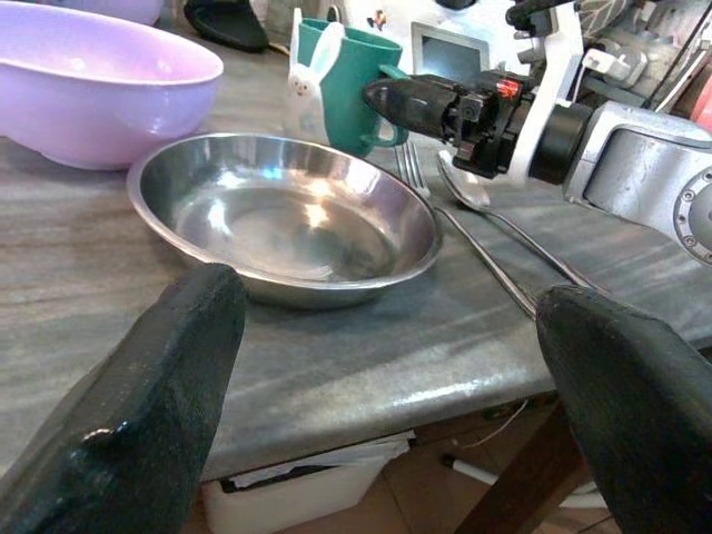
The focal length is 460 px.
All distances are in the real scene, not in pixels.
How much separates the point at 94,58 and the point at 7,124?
108mm

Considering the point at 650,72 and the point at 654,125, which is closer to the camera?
the point at 654,125

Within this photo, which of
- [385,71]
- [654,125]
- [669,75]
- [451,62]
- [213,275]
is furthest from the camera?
[669,75]

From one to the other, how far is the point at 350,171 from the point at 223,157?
0.08 metres

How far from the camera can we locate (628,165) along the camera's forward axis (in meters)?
0.23

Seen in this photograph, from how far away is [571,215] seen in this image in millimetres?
418

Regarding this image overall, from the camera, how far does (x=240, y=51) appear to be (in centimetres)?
61.2

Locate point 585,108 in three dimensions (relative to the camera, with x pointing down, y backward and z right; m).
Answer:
(-0.088, -0.251, 0.124)

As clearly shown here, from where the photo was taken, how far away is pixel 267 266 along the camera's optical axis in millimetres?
229

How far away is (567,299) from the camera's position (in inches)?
3.60

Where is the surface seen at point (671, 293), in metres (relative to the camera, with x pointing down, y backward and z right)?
(0.020, -0.337, 0.231)

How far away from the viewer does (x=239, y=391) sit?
16.7 cm

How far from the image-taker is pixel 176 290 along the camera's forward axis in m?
0.08

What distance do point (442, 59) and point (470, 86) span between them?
0.34m

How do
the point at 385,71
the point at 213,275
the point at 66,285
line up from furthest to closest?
the point at 385,71 → the point at 66,285 → the point at 213,275

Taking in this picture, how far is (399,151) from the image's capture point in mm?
432

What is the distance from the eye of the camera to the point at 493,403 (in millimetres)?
206

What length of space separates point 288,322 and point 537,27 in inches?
7.88

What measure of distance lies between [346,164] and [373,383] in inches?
6.21

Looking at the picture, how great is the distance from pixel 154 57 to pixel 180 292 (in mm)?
289

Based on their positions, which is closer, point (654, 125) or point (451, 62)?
point (654, 125)

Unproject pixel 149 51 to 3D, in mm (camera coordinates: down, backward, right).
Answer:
(-146, -306, -144)

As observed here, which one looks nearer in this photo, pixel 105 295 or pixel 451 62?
pixel 105 295
